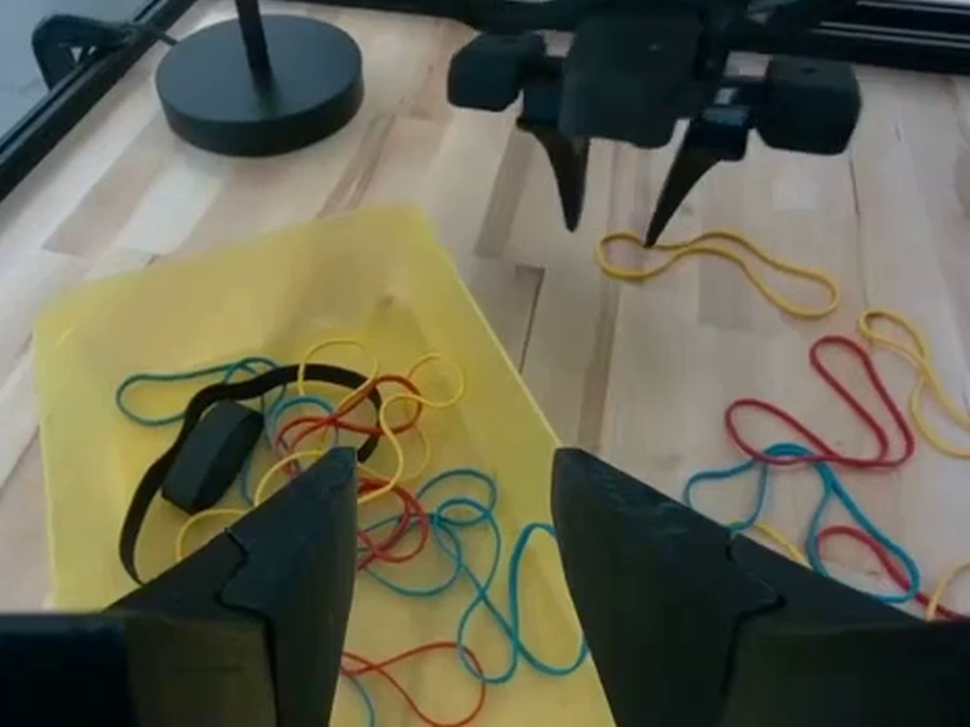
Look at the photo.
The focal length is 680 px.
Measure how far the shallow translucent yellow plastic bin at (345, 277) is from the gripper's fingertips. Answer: 26.1 cm.
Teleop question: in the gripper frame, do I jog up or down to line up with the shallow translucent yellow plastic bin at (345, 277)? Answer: Down.
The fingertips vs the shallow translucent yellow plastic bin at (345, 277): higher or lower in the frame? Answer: Lower.
